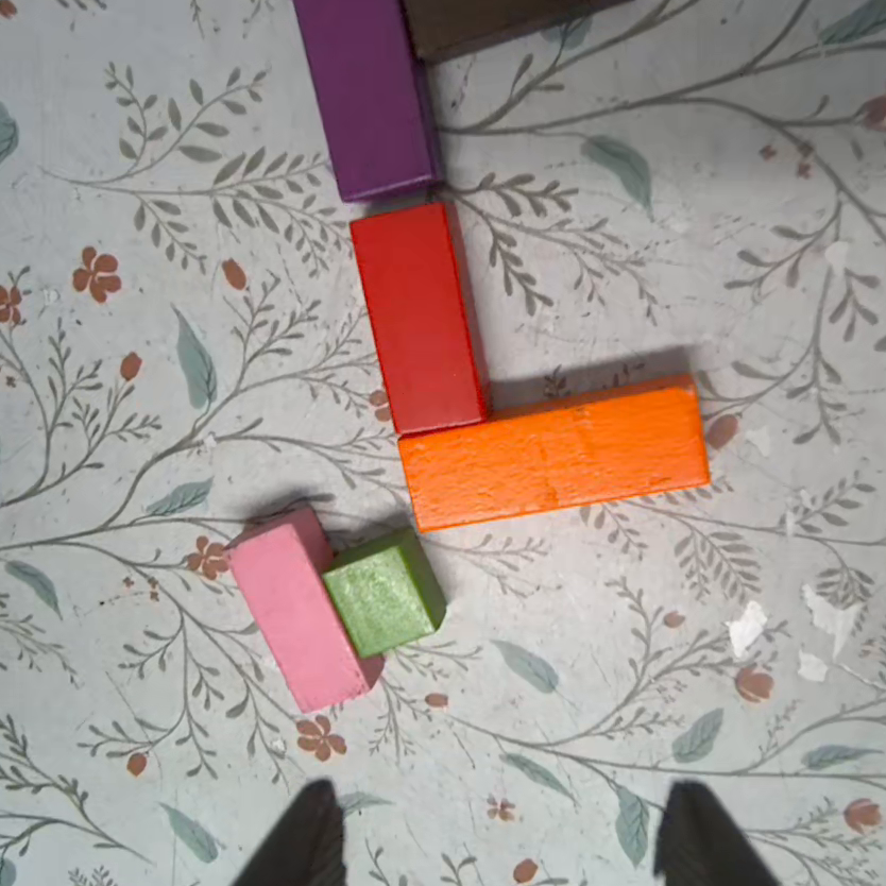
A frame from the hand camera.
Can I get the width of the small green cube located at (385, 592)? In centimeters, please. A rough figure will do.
3cm
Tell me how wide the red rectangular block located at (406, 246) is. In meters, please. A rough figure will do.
0.03m
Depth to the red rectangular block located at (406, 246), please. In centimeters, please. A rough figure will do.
20cm
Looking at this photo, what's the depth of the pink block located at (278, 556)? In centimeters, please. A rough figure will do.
23cm
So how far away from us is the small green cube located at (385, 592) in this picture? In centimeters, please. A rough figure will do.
23cm
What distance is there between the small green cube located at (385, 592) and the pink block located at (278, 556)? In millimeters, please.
36mm
